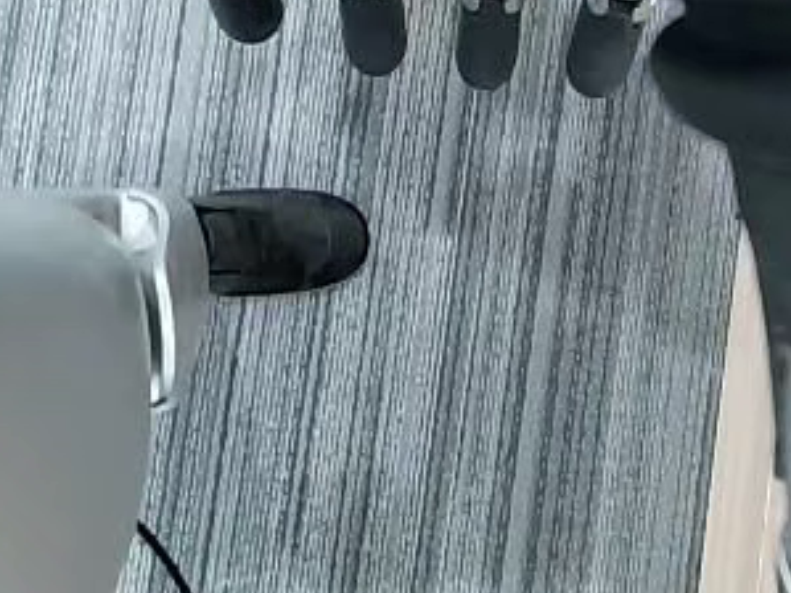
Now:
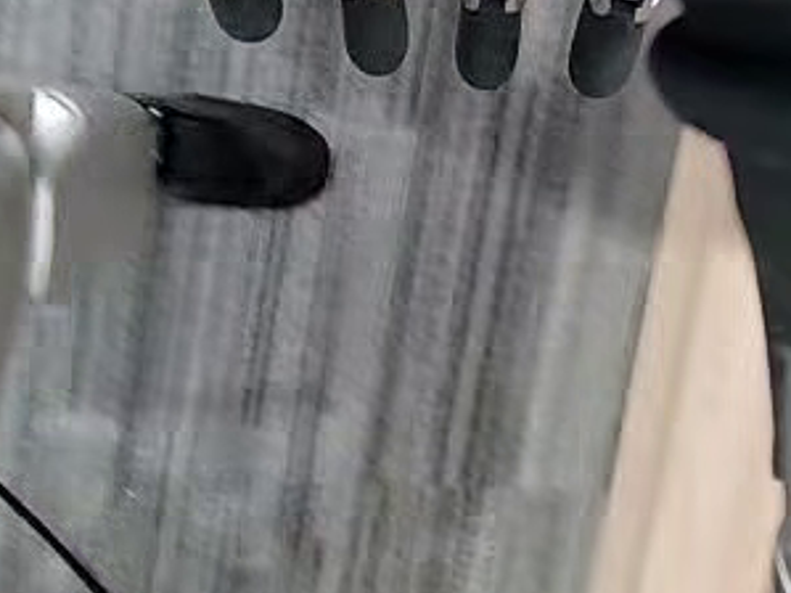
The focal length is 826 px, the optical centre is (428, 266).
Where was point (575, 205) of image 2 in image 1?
[628, 311]
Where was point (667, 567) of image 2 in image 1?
out of view
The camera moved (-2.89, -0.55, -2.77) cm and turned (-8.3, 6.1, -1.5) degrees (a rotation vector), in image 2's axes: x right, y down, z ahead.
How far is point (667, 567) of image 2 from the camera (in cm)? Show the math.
Match in image 1: out of view, so can't triangulate
Estimated depth: about 58.7 cm
